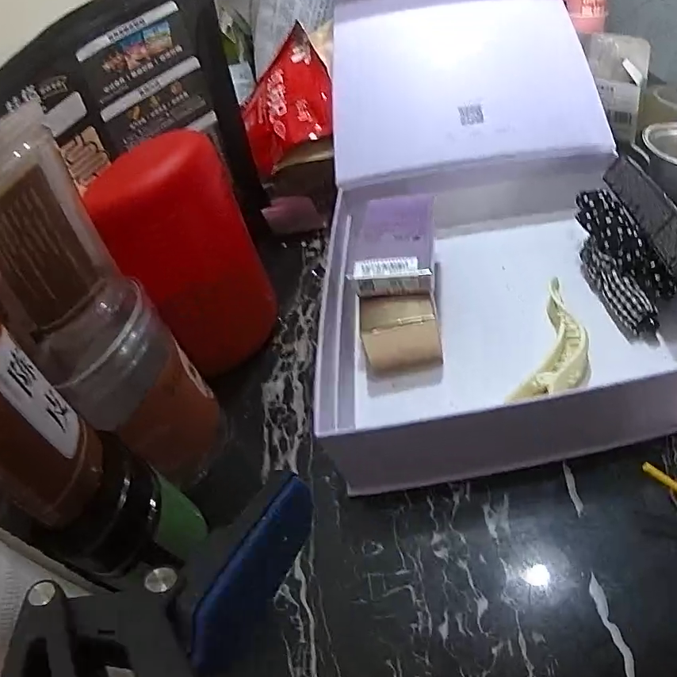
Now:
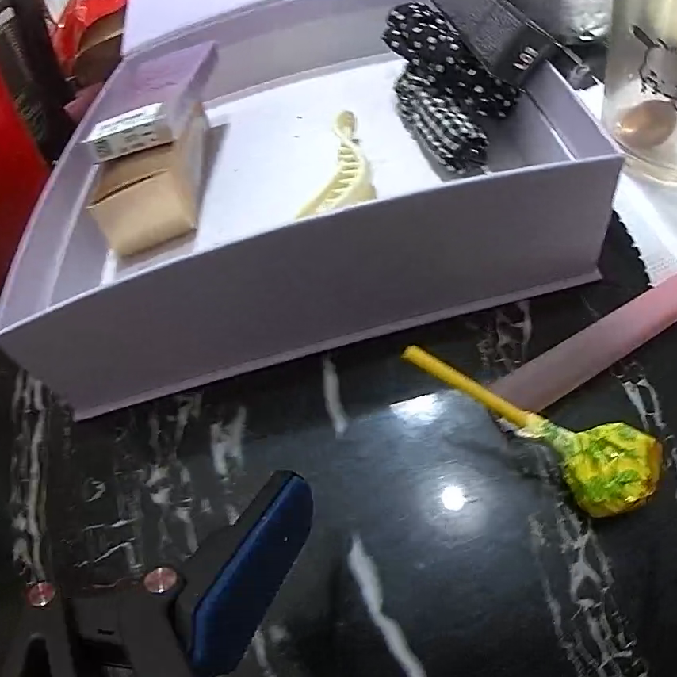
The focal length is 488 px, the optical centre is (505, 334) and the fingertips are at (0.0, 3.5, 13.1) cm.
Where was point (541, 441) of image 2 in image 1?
out of view
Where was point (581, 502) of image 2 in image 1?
out of view
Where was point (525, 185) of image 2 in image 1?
out of view
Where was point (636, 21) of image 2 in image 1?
out of view
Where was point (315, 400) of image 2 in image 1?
[559, 491]
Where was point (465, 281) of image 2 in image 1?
[656, 421]
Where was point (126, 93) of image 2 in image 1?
[370, 236]
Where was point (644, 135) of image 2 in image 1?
out of view
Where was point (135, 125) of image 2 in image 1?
[400, 275]
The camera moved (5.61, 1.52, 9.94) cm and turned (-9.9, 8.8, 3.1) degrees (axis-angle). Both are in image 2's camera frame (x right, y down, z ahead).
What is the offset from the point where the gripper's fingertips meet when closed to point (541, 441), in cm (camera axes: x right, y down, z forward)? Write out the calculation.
Same point in image 1: out of view, so can't triangulate
Depth ≈ 14.8 cm
Right of the camera = (x - centre x) × depth / focal length = (541 - 505) × 14.8 / 488 = 1.1 cm
Down from the camera = (y - centre y) × depth / focal length = (441 - 334) × 14.8 / 488 = 3.2 cm
From the fingertips = (right, down, depth) - fingertips = (1.1, 3.2, 14.8) - (0.0, 3.5, 13.1) = (1.1, -0.3, 1.7) cm
Between the fingers? no
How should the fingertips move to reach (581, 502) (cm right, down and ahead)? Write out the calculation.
Same point in image 1: out of view, so can't triangulate
Depth ≈ 12.7 cm
Right of the camera ≈ 2.1 cm
Down from the camera ≈ 4.6 cm
From the fingertips = (right, down, depth) - fingertips = (2.1, 4.6, 12.7) - (0.0, 3.5, 13.1) = (2.1, 1.1, -0.4) cm
Between the fingers? maybe
